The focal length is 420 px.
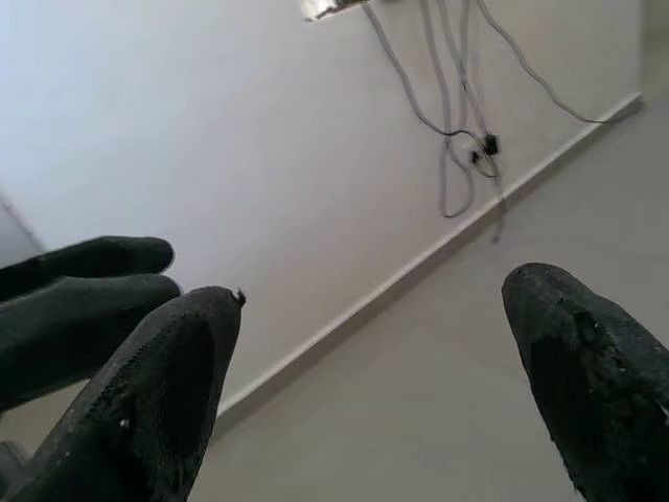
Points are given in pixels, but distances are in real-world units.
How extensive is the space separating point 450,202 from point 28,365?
1211 mm

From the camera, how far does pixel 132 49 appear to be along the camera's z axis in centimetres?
76.7

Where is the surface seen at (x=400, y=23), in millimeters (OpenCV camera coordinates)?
(146, -527, 990)

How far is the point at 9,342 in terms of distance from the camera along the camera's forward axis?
0.327ft

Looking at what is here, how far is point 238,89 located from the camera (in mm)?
858

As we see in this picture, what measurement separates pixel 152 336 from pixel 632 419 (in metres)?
0.074

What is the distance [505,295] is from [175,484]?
0.255 feet

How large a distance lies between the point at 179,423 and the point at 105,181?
0.854 m

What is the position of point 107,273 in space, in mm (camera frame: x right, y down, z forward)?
(-95, 10, 173)

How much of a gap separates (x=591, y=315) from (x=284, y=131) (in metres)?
0.906

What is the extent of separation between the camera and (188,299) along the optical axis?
0.084 m

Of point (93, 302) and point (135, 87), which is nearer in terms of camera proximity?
point (93, 302)

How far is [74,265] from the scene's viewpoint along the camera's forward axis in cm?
16.9

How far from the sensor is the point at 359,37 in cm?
95.1

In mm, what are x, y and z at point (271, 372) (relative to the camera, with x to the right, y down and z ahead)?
(-168, 312, 1072)

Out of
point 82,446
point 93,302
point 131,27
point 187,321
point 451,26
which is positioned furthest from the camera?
point 451,26

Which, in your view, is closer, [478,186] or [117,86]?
[117,86]

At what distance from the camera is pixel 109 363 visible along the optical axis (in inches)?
2.62

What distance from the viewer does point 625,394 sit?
0.202ft

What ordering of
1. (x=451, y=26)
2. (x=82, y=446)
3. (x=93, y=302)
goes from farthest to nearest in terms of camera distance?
(x=451, y=26) > (x=93, y=302) > (x=82, y=446)

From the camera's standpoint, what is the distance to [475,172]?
125.3 cm

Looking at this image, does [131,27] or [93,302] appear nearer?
[93,302]

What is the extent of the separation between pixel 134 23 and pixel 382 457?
93.6cm
